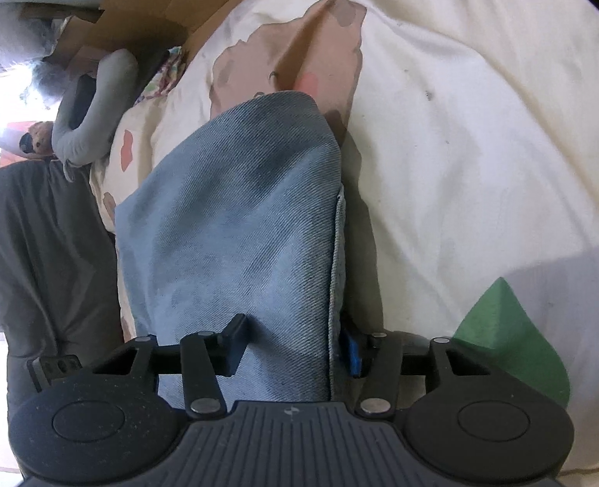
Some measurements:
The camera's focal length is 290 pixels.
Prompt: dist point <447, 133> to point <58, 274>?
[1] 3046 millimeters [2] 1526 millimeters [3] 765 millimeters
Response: [3]

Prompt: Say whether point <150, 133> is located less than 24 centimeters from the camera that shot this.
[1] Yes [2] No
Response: [2]

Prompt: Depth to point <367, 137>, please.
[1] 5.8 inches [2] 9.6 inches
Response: [1]

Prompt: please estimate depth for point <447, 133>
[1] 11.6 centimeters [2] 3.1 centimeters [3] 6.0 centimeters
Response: [1]

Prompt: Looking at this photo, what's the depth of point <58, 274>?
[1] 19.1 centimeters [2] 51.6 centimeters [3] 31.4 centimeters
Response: [2]

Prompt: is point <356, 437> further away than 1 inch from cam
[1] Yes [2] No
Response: [1]

